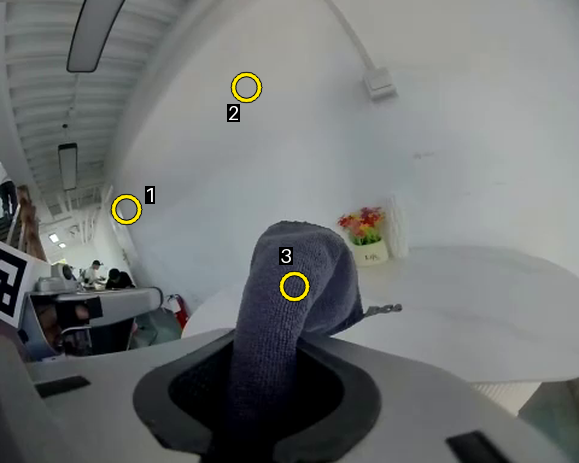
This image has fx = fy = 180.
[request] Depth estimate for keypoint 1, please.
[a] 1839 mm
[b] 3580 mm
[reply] [a]
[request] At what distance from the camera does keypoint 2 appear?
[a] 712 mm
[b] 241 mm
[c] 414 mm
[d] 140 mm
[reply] [a]
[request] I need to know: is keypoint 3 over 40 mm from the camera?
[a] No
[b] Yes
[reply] [b]
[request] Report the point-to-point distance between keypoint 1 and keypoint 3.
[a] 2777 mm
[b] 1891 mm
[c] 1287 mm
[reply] [a]
